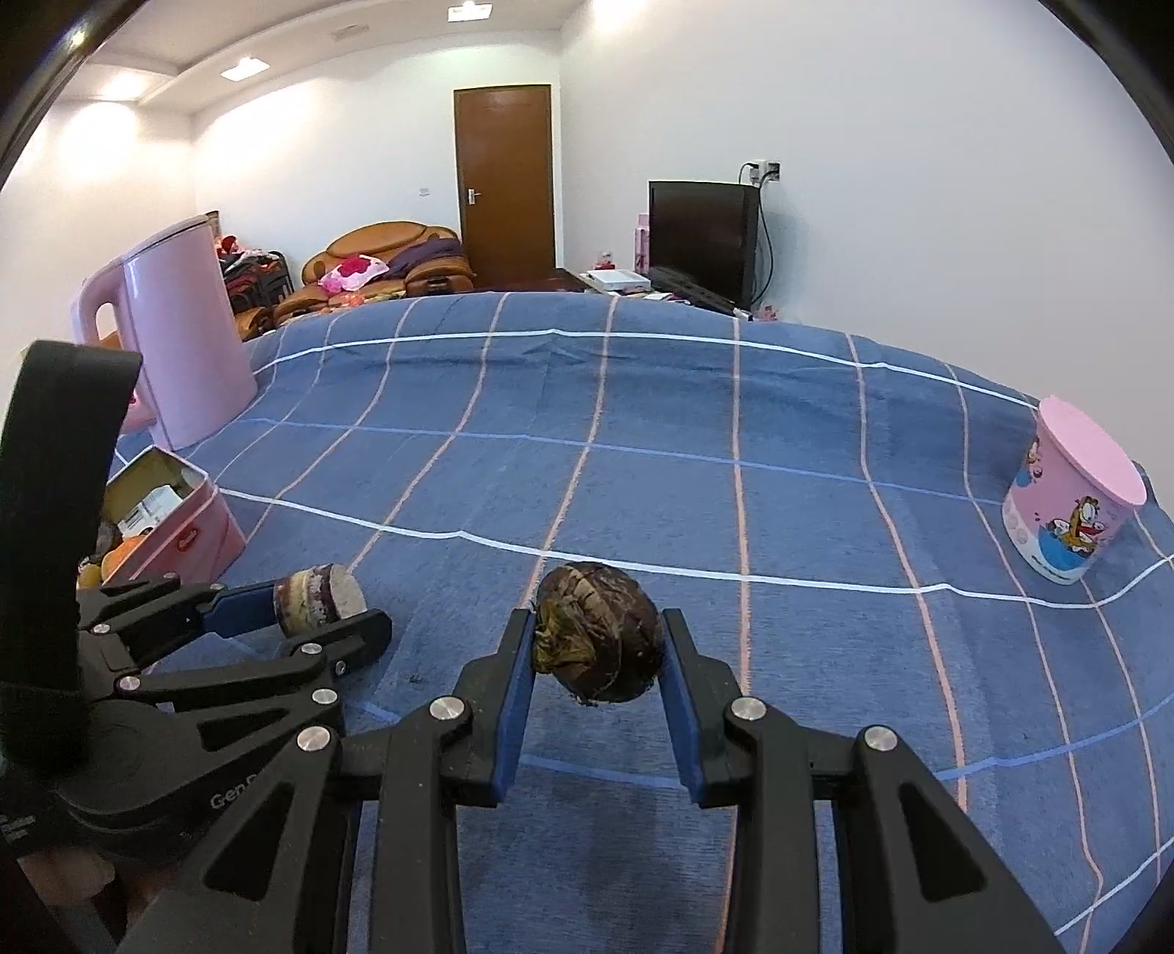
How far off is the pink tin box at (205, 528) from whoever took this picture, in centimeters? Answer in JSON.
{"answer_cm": 17.4}
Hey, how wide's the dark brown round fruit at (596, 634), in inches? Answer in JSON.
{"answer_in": 1.2}
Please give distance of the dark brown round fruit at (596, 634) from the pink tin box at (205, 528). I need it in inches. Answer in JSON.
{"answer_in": 8.6}
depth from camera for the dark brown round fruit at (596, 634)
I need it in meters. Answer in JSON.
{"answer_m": 0.102}
